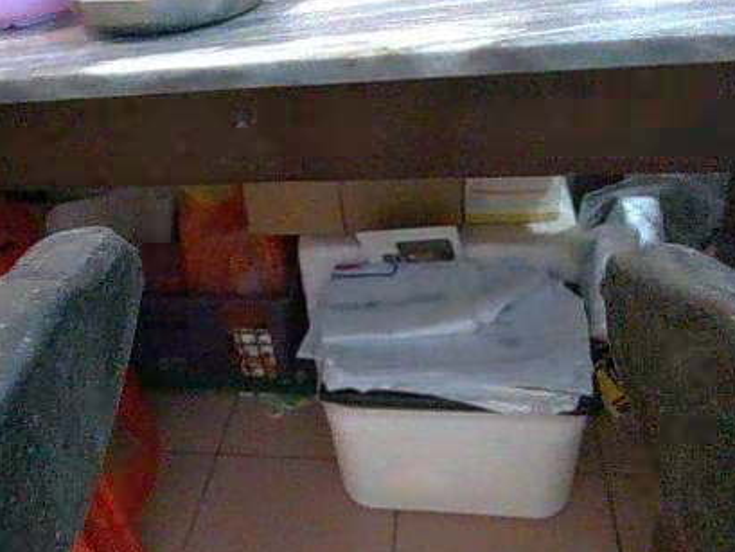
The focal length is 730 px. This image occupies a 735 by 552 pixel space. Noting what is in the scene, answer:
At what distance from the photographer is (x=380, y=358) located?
0.884 metres

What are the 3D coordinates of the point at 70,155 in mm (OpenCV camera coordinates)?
(-207, -84, 490)

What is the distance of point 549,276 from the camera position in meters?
0.962

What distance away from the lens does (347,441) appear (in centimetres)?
94.1

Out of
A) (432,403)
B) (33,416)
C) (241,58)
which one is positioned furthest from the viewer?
(432,403)

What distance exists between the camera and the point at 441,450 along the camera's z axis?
92.3 cm

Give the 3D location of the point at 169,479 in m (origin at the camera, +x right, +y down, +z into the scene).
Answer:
(-0.297, 0.304, 1.091)

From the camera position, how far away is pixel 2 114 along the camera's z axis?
18.57 inches

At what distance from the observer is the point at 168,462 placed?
111.8 centimetres

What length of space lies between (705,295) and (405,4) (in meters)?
0.425

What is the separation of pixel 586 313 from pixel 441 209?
233mm

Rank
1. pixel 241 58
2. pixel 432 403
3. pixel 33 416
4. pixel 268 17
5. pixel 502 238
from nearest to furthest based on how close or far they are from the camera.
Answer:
pixel 33 416
pixel 241 58
pixel 268 17
pixel 432 403
pixel 502 238

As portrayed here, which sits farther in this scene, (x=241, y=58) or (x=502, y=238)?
(x=502, y=238)

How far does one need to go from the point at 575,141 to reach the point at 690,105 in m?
0.065

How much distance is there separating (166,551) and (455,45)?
0.844m

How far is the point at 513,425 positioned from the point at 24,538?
2.765ft

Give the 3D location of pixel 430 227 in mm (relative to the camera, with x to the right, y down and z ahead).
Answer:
(80, -63, 948)

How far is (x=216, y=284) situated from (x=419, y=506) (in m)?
0.445

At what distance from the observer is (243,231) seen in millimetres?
1078

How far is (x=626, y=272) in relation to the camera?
0.330 ft

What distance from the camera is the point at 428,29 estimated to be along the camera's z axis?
0.416 meters

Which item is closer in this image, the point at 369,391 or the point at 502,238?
the point at 369,391

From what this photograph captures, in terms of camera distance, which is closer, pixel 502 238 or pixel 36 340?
pixel 36 340
